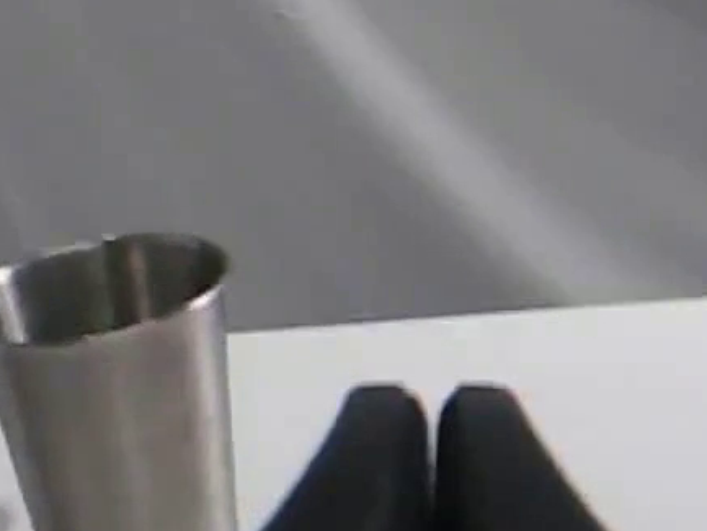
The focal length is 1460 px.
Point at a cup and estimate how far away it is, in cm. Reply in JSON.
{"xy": [110, 430], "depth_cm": 45.7}
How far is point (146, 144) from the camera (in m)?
1.235
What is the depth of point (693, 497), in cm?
56.0
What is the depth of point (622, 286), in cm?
123.2
